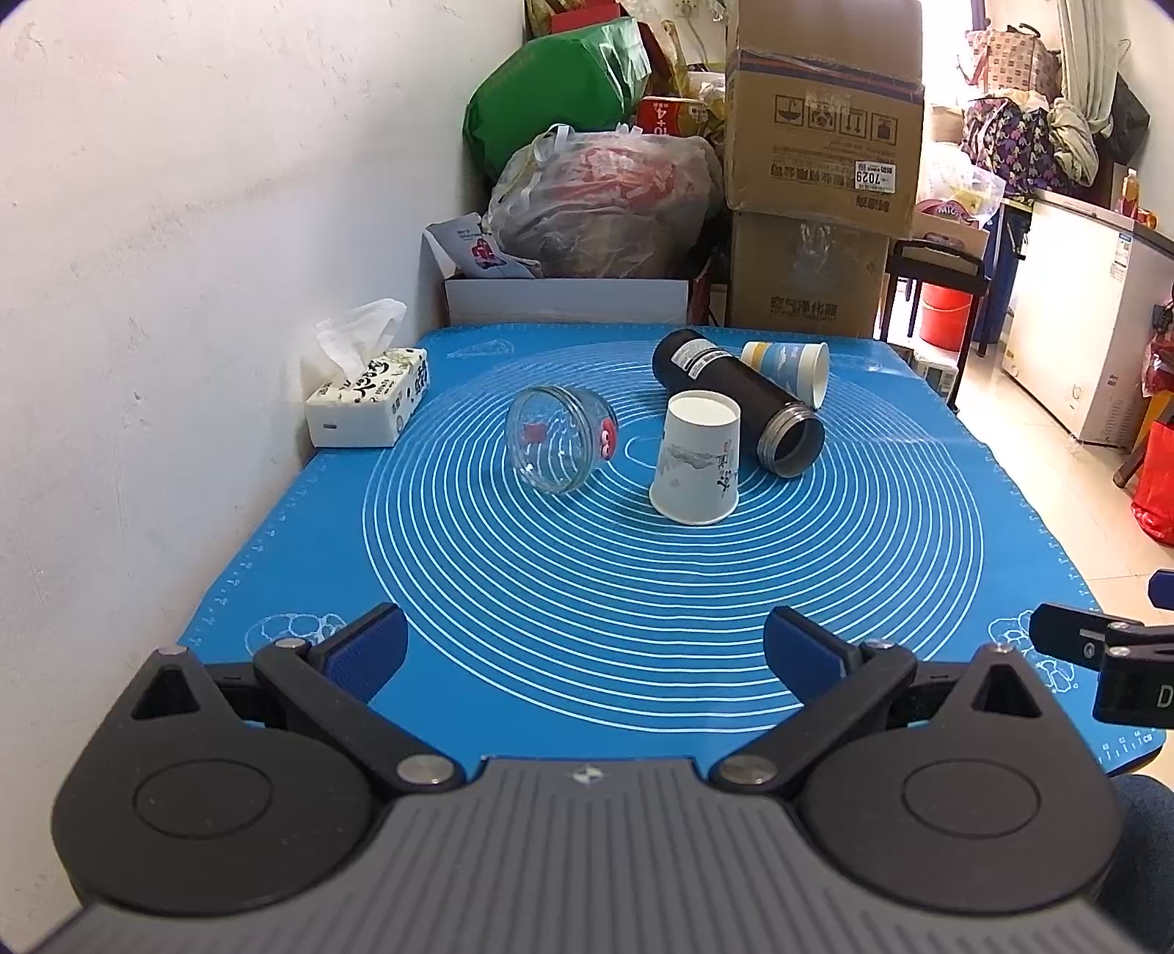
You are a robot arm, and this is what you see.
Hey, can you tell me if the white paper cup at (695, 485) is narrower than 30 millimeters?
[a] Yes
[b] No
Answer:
[b]
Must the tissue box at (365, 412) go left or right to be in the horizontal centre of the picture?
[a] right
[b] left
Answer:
[a]
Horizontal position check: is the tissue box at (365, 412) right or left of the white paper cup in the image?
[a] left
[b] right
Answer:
[a]
